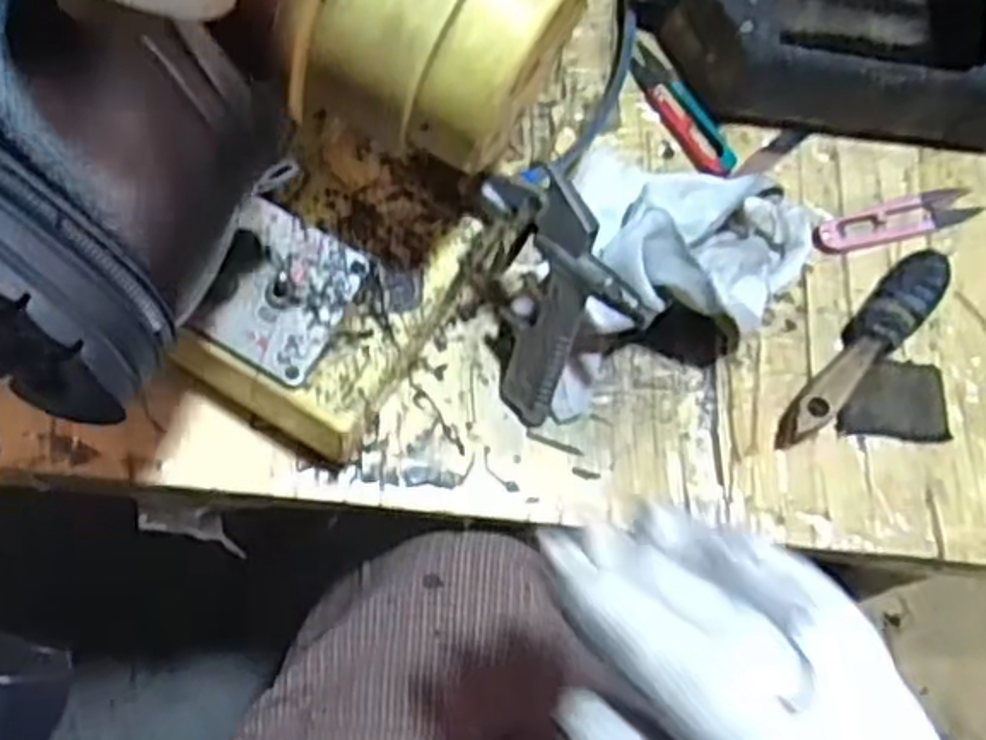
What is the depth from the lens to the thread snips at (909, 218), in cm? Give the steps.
Edge pixels: (815, 247), (982, 206)
Real size across the view ≈ 9.8 cm
Size in the image = √((982 − 815)² + (247 − 206)²) = 172 px
Focal length ≈ 980 px
Distance = focal length × real size ÷ size in the image = 980 × 9.8 ÷ 172 = 55.8 cm
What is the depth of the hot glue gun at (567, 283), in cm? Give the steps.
Edge pixels: (518, 176), (541, 426)
Real size across the view ≈ 12.1 cm
Size in the image = √((541 − 518)² + (426 − 176)²) = 251 px
Distance = focal length × real size ÷ size in the image = 980 × 12.1 ÷ 251 = 47.2 cm
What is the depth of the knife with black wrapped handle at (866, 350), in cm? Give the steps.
Edge pixels: (941, 252), (790, 447)
Real size across the view ≈ 13.0 cm
Size in the image = √((941 − 790)² + (447 − 252)²) = 247 px
Distance = focal length × real size ÷ size in the image = 980 × 13.0 ÷ 247 = 51.6 cm
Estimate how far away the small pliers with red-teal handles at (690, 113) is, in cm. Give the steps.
Edge pixels: (634, 45), (727, 176)
Real size across the view ≈ 9.4 cm
Size in the image = √((727 − 634)² + (176 − 45)²) = 161 px
Distance = focal length × real size ÷ size in the image = 980 × 9.4 ÷ 161 = 57.2 cm
